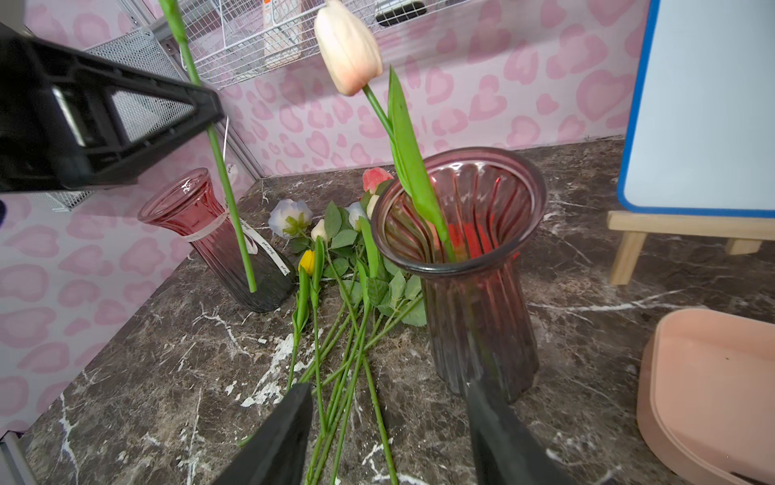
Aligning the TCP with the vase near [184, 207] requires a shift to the left.
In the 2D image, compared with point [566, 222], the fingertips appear lower.
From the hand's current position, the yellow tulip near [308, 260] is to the left.
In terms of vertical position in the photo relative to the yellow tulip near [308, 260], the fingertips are further down.
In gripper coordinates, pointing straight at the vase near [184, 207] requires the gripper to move down.
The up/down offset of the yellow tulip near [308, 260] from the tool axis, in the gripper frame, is 15.2 centimeters down.
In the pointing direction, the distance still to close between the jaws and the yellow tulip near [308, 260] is 35.4 centimeters.
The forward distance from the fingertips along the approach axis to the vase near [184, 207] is 25.5 centimeters.
